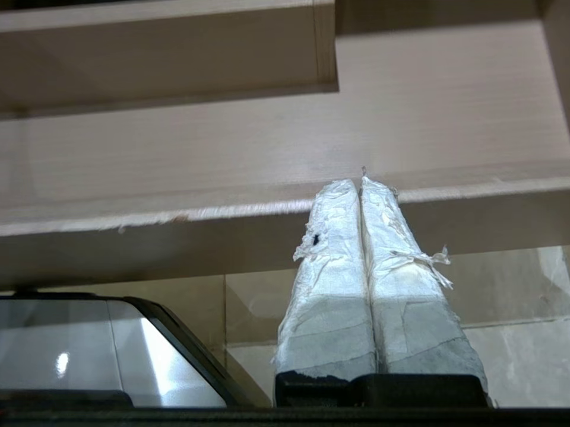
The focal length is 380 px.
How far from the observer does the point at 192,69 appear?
0.404 metres

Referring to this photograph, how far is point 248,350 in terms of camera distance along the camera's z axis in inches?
24.08

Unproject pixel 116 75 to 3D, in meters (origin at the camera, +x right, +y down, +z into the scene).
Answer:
(-0.172, -0.142, 0.411)

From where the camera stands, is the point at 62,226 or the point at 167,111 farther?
the point at 167,111

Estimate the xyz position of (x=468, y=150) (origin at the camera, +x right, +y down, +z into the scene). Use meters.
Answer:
(0.200, -0.068, 0.396)

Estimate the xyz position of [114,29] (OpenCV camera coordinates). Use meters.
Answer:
(-0.149, -0.162, 0.351)

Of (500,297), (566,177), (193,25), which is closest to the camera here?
(566,177)

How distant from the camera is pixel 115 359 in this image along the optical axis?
1.308ft

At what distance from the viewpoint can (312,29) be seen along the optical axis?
0.352 meters

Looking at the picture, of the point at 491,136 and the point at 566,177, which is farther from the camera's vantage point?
the point at 491,136

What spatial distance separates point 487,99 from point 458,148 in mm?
70

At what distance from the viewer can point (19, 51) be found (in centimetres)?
37.5

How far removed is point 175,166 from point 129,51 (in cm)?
12.0

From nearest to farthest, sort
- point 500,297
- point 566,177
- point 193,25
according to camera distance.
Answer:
1. point 566,177
2. point 193,25
3. point 500,297

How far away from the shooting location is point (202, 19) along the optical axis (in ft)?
1.118

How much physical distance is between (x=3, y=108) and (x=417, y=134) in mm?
468

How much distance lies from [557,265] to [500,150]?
0.325 meters

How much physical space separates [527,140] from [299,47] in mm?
264

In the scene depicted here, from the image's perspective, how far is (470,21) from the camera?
43.2cm

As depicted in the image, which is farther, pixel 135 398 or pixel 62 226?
pixel 135 398

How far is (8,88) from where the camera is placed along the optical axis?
43.0cm

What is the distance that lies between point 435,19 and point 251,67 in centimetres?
23.2

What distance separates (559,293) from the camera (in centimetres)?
57.0
